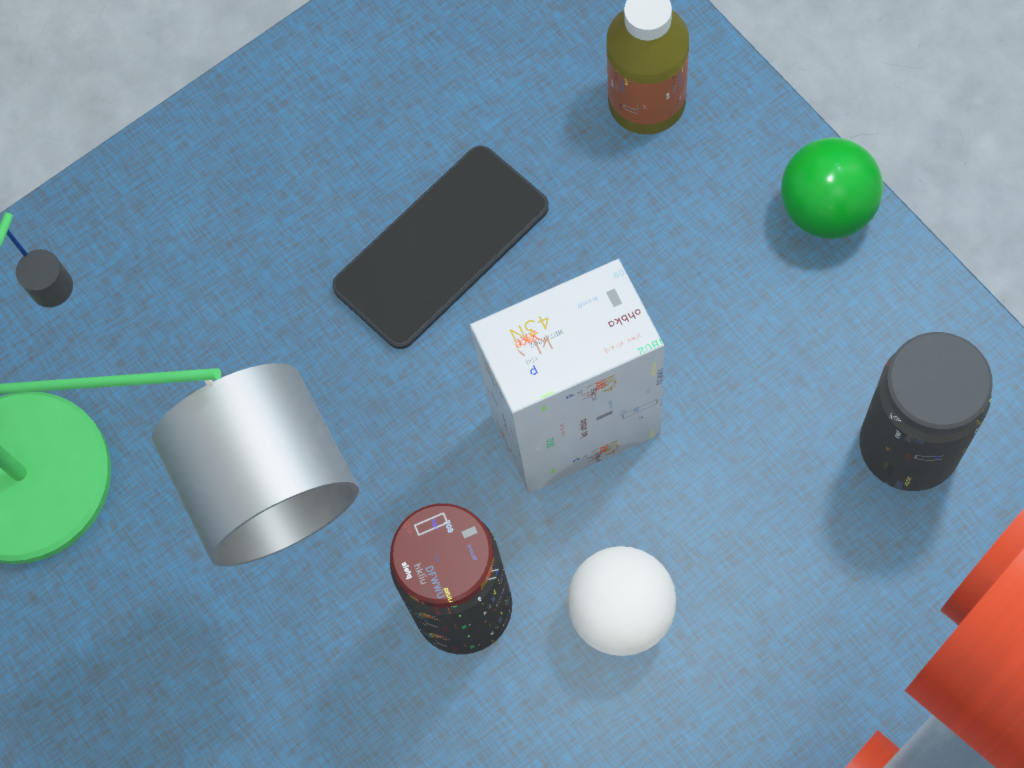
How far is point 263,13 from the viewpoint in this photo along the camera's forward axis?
7.033ft

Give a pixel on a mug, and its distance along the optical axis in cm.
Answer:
[254, 464], 91.9 cm

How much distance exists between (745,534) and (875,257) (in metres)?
0.21

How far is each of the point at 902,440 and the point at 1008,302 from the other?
96.7cm

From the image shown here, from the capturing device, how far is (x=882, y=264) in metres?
1.19

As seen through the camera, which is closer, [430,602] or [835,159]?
[430,602]

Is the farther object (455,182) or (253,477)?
(455,182)

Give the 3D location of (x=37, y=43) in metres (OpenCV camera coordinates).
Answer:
(-0.577, -0.414, 2.150)

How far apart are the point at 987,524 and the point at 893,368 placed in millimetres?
156

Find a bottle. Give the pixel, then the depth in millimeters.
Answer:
[647, 66], 1150 millimeters

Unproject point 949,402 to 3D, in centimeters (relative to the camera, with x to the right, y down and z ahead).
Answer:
(25.2, 1.1, 102.0)

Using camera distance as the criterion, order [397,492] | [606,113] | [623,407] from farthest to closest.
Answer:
[606,113] → [397,492] → [623,407]

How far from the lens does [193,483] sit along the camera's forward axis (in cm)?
93.2

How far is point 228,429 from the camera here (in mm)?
926

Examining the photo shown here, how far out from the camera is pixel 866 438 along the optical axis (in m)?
1.11

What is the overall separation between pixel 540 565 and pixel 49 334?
0.38 metres

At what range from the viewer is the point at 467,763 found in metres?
1.09

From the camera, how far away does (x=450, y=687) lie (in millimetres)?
1108

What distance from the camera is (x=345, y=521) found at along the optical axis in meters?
1.15
